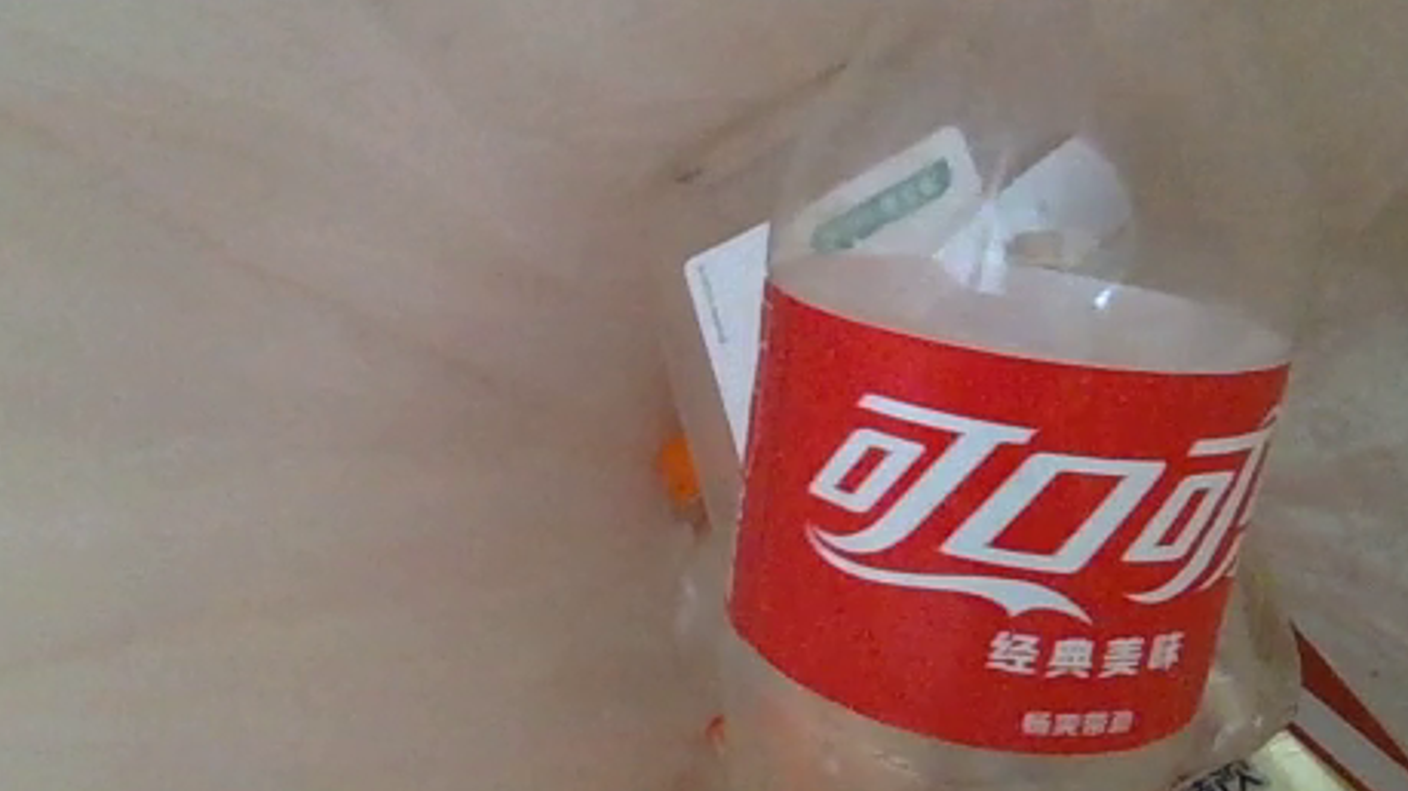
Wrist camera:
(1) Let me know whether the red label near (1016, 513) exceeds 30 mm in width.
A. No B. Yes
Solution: B
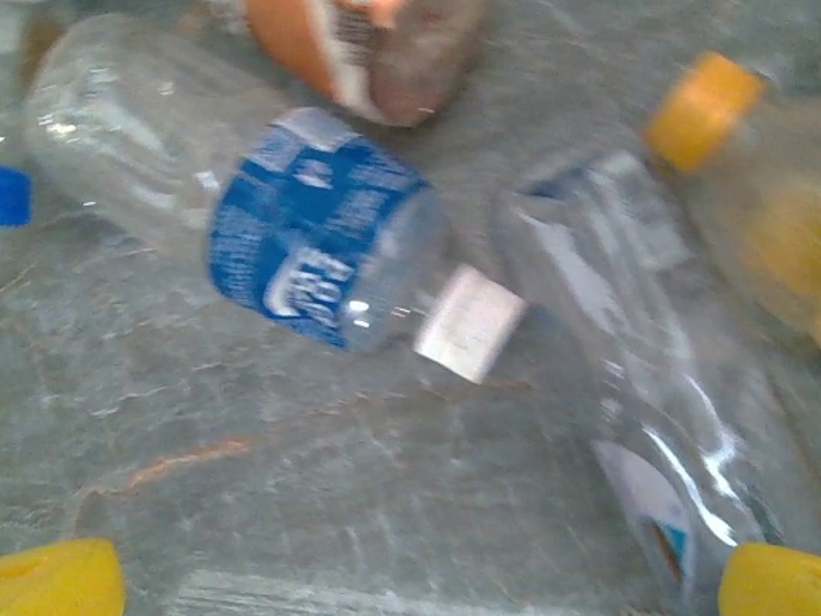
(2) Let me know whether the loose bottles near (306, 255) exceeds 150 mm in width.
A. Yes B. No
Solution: B
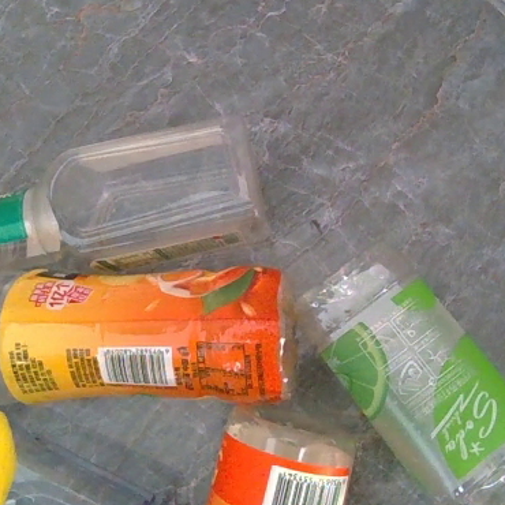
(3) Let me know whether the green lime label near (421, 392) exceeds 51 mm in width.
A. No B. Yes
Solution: B
